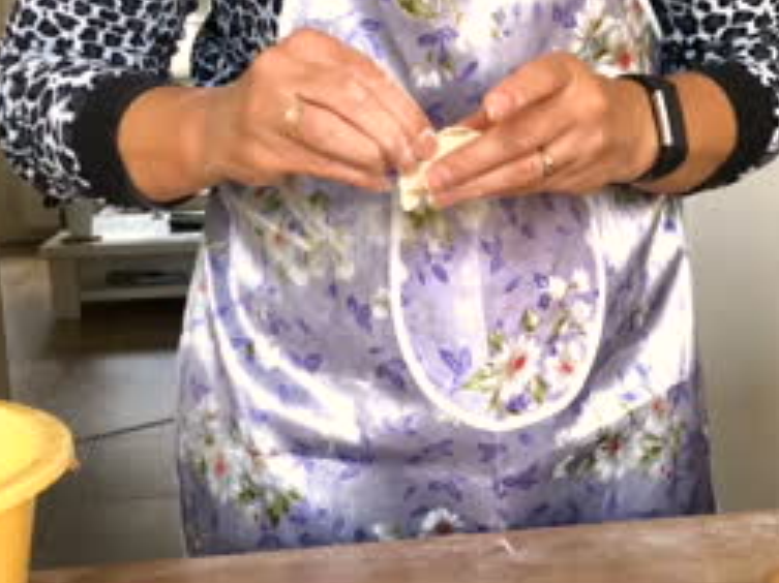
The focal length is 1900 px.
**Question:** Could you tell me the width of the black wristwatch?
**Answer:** 0.02 metres

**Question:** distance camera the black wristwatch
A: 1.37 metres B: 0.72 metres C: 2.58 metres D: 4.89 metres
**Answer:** A

